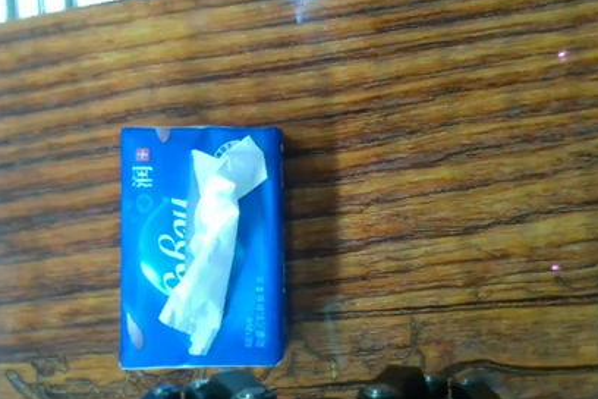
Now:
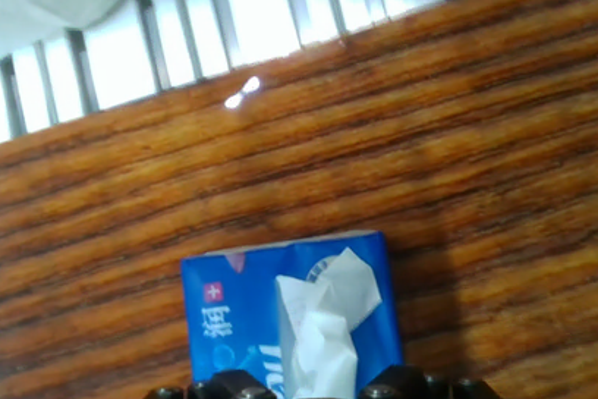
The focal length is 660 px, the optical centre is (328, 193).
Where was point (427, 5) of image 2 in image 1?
out of view
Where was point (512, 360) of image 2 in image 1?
[372, 242]
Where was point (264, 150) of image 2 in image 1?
[204, 56]
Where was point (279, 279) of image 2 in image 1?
[193, 152]
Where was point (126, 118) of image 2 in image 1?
[98, 15]
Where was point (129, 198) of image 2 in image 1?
[93, 80]
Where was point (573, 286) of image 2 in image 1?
[428, 194]
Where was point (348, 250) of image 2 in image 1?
[248, 137]
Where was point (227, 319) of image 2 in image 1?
[150, 175]
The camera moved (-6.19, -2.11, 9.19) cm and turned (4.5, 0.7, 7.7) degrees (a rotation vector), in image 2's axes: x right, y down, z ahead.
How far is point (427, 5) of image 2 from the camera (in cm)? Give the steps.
Same point in image 1: out of view, so can't triangulate
Estimated depth ≈ 34.7 cm
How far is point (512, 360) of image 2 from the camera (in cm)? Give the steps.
Same point in image 1: (372, 242)
Lens distortion: small
Without the rotation = (372, 242) rotated by (-4.5, -0.7, -7.7) degrees = (374, 288)
Parallax in x = 374 − 512 = -138 px
Pixels from centre = 374 − 328 = 46 px
Depth = (focal length × move right − pixels from centre × move ahead) ÷ parallax = (660 × (-6.19) − 46 × 9.19) ÷ (-138) = (-4085.4 − 422.74) ÷ (-138) = -4508.14 ÷ (-138) = 32.7 cm
